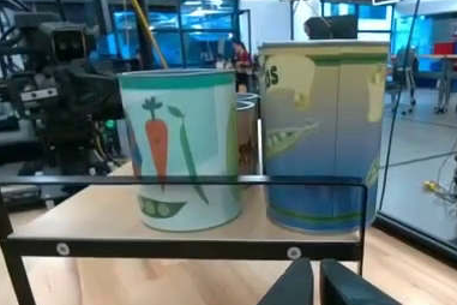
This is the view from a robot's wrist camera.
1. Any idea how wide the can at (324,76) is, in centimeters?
6.4
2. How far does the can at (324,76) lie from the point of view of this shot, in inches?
7.4
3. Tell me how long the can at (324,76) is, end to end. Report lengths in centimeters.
9.7
